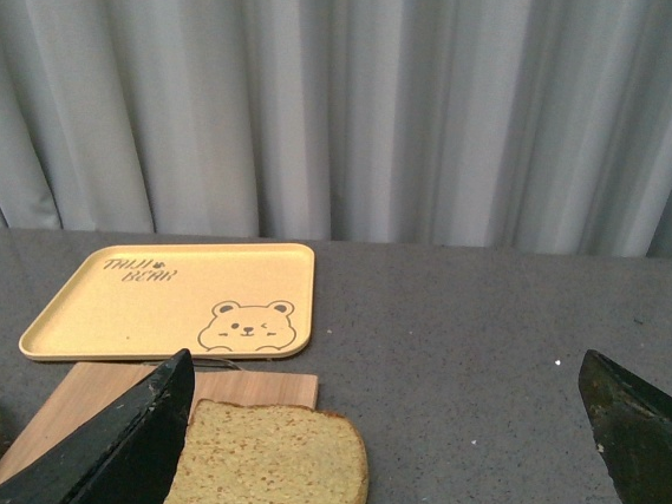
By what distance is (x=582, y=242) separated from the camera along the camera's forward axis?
70.6cm

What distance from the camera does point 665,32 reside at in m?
0.562

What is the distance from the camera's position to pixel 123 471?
0.238ft

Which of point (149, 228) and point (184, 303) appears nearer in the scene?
point (184, 303)

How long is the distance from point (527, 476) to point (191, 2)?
0.599 meters

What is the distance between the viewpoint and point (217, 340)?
1.671 ft

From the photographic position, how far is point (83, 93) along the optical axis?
1.986 ft

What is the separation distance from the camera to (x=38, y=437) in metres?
0.387

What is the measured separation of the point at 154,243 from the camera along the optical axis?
2.308 feet

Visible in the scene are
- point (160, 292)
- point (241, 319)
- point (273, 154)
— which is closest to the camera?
point (241, 319)

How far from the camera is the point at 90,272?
63.6 cm

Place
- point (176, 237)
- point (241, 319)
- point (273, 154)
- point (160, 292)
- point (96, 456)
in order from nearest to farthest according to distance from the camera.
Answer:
point (96, 456), point (241, 319), point (160, 292), point (273, 154), point (176, 237)

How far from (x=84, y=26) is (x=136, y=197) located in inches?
9.24

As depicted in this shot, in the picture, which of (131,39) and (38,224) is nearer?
(131,39)

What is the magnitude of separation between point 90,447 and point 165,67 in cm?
62.3

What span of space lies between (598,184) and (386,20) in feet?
1.203

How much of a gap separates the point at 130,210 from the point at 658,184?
2.471ft

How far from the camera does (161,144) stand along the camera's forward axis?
0.668 metres

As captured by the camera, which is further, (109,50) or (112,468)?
(109,50)

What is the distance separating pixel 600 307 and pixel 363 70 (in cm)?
42.2

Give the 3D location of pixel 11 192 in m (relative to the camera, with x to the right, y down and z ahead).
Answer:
(-0.484, -0.088, 0.699)

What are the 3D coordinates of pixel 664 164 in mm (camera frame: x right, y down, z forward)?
(433, -115, 614)

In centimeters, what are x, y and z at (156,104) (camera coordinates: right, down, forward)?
(-24.4, -20.1, 64.0)
